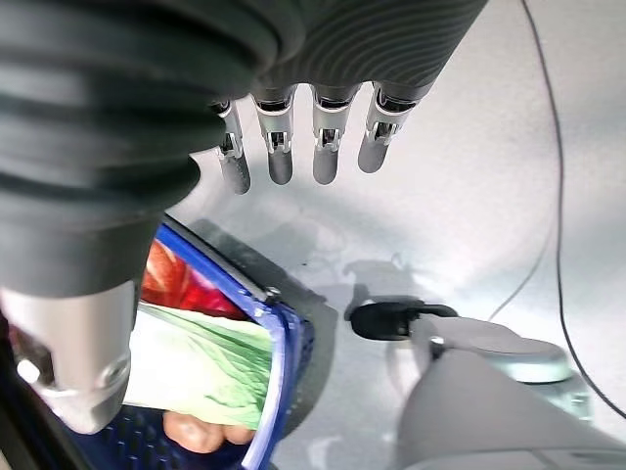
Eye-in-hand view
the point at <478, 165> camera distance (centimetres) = 53.0
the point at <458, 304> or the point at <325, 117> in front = point at <325, 117>
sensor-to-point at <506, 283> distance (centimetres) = 52.3
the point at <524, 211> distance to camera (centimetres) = 51.5
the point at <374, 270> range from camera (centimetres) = 56.6
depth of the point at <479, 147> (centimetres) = 53.0
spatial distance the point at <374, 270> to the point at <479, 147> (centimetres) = 27.5
